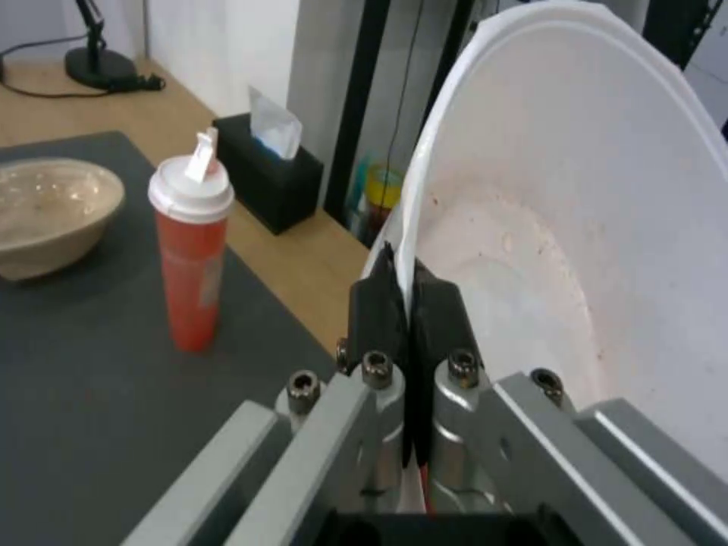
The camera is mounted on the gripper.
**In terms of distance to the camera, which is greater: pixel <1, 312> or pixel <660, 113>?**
Looks like pixel <1, 312>.

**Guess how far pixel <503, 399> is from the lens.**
Approximately 7.5 centimetres.

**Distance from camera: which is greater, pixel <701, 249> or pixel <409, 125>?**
Pixel <409, 125> is farther.

